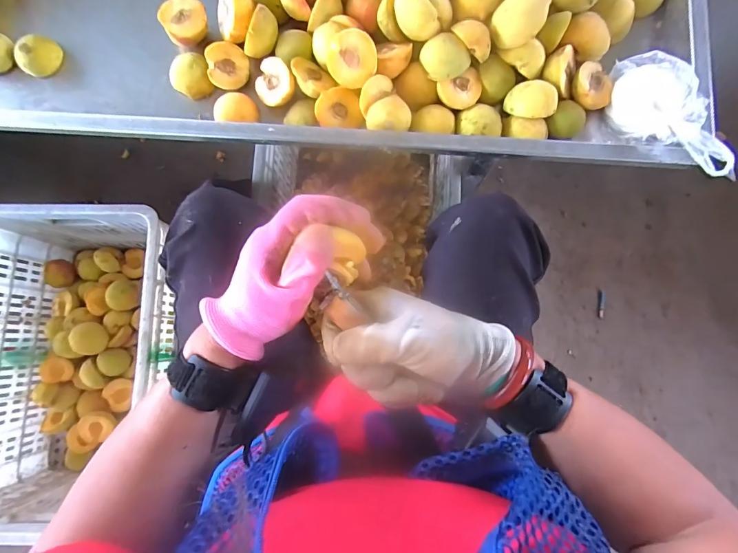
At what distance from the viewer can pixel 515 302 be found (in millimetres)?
448

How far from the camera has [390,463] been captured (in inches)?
12.78

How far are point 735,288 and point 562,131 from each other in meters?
0.745

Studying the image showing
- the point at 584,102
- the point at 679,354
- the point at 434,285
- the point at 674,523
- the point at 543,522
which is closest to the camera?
the point at 543,522

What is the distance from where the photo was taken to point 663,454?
0.896ft

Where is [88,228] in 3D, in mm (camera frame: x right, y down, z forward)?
(-561, -96, 778)

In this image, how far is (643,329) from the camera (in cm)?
91.5

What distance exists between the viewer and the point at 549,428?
0.958 feet

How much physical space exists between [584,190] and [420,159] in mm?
411

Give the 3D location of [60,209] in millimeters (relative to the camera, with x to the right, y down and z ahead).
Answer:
(-539, -117, 680)

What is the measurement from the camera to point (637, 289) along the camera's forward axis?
0.918 meters

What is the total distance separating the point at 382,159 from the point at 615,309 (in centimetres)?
66.3

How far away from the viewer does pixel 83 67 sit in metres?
0.586

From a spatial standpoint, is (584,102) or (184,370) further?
(584,102)

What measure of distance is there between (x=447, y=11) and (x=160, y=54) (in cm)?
41.5

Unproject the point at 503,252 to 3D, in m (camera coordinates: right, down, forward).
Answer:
(0.154, -0.027, 0.446)

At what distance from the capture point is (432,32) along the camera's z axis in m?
0.499

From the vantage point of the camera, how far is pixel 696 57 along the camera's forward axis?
515 mm

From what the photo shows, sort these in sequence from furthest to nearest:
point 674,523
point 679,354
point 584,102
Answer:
point 679,354 > point 584,102 > point 674,523

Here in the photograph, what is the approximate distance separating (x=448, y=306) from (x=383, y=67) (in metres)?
0.326

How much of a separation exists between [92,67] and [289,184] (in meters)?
0.394

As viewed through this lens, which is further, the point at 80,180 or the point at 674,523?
the point at 80,180

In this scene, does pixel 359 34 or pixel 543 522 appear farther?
pixel 359 34
